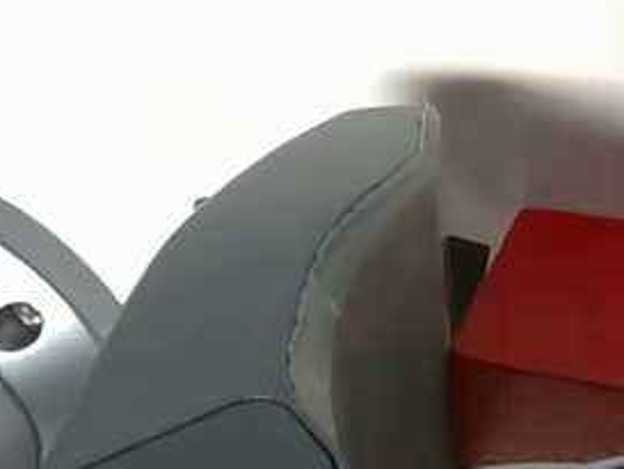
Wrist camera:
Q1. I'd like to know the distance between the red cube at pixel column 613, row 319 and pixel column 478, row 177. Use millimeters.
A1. 41

